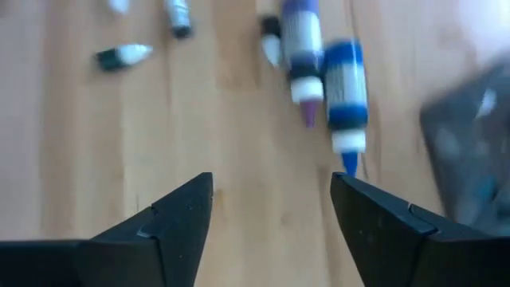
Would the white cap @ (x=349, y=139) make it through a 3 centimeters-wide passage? Yep
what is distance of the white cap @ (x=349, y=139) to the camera 223 millimeters
